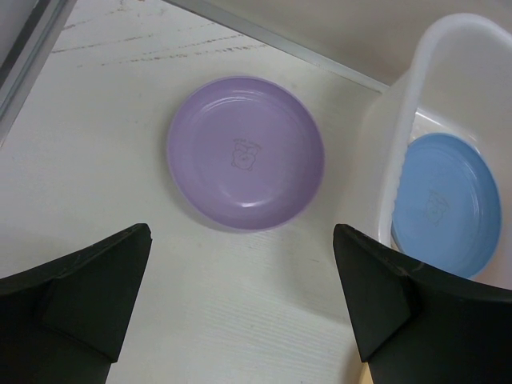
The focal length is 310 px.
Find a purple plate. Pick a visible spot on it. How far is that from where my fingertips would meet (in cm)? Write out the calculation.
Where the fingertips would meet: pixel (245, 230), depth ≈ 14.9 cm
Purple plate: pixel (246, 147), depth ≈ 40.7 cm
Forward = object depth - fingertip depth = 40.7 - 14.9 = 25.8 cm
Right of the fingertips ≈ -1.0 cm
Down from the fingertips ≈ -8.0 cm
Total distance = √(forward² + right² + down²) = √(25.8² + (-1.0)² + (-8.0)²) = 27.0 cm
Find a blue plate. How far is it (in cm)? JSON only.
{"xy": [446, 215], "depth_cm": 43.8}
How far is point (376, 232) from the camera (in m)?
0.27
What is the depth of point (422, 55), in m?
0.31
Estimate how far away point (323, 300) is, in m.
0.40
